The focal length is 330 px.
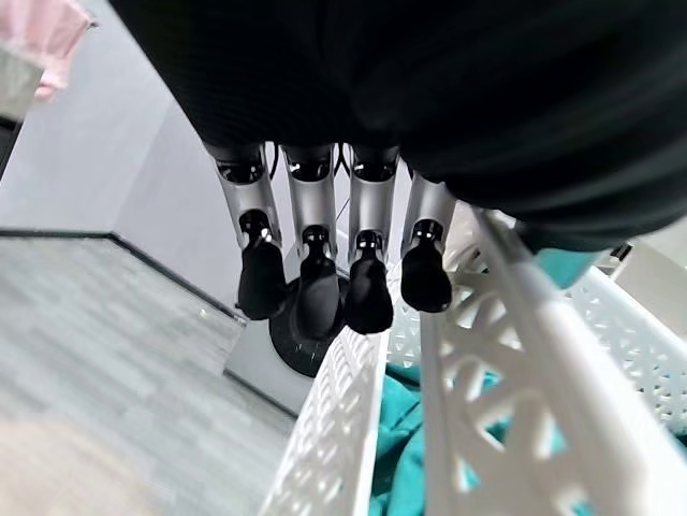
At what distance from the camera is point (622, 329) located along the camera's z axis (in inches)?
8.37

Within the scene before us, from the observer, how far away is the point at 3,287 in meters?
1.036

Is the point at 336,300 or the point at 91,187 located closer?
the point at 336,300

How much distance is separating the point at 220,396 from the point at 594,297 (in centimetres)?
118.4

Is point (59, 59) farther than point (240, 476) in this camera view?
Yes

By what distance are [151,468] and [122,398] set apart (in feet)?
0.771

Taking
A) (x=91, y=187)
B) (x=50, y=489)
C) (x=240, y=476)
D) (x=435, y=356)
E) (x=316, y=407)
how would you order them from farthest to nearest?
(x=91, y=187)
(x=240, y=476)
(x=50, y=489)
(x=316, y=407)
(x=435, y=356)

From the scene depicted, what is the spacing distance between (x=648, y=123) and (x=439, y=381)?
0.064 m

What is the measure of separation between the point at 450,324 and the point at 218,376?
1.297m

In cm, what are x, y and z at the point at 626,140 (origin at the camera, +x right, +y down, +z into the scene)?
(4.1, -2.0, 4.9)

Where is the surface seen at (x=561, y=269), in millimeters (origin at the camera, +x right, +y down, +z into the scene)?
(58, -3, 90)

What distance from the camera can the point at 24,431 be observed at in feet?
2.395

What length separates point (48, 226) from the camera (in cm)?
150.0

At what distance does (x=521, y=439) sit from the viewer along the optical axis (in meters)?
0.060

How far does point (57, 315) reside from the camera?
1068 millimetres

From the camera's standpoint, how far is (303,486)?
10.0cm

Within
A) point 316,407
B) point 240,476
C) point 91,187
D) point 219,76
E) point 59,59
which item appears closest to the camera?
point 219,76

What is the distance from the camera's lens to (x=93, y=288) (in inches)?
49.91

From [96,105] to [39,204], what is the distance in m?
0.483

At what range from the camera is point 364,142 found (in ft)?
0.230

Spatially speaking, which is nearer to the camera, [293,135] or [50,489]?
[293,135]

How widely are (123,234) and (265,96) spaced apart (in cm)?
217.1

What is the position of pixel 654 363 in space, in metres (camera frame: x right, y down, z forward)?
(0.200, 0.055, 0.216)
